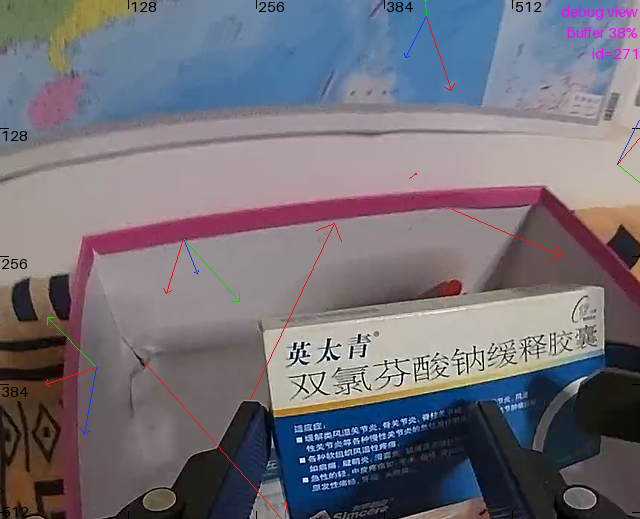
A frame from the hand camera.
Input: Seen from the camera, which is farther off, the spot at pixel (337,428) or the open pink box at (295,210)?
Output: open pink box at (295,210)
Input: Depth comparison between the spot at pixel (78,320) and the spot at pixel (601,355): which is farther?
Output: spot at pixel (78,320)
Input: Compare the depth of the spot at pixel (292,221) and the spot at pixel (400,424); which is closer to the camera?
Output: spot at pixel (400,424)
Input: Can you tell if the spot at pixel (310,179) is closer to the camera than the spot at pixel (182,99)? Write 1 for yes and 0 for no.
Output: 0
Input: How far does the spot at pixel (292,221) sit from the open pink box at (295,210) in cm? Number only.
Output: 0.7
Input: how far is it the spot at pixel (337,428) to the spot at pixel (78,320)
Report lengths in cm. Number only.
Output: 13.6
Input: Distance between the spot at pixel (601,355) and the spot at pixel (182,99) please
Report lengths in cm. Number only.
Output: 23.9
